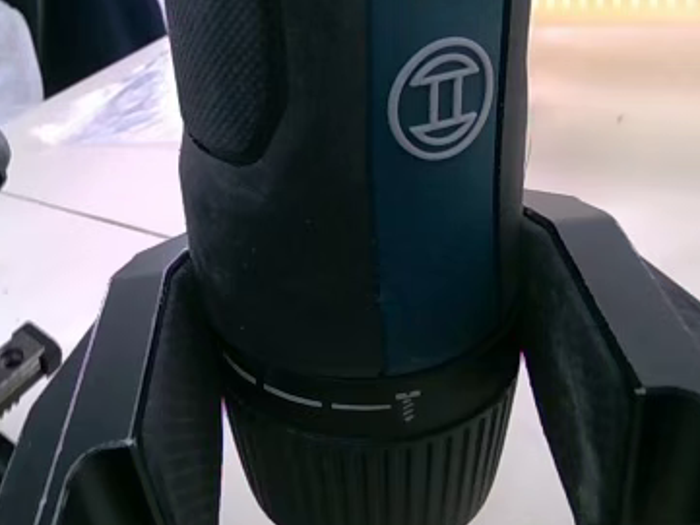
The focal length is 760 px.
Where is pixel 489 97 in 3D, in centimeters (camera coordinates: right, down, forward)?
(1.2, -1.5, 6.7)

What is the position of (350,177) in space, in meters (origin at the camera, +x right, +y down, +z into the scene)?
(0.000, -0.007, 0.065)

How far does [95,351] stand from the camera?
2.75 inches

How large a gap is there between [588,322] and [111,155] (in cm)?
50.3

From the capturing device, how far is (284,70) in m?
0.06

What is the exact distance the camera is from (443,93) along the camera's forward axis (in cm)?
6.4

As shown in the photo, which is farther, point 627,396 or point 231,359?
point 231,359

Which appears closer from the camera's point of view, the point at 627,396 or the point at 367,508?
the point at 627,396

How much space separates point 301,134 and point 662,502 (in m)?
0.04

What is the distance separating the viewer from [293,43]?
0.198 ft

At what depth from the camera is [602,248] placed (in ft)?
0.25

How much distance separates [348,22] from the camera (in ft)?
0.20

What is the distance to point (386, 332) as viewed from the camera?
7.5cm

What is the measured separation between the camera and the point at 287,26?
0.06m

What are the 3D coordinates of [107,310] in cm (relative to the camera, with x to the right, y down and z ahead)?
(-2.4, 0.5, 7.5)

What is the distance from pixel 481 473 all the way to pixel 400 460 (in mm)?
17

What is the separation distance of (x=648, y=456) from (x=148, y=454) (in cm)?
4.1

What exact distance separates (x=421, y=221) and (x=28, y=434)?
39mm

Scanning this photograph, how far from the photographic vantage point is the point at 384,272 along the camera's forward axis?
71 millimetres

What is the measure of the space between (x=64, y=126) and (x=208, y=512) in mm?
567
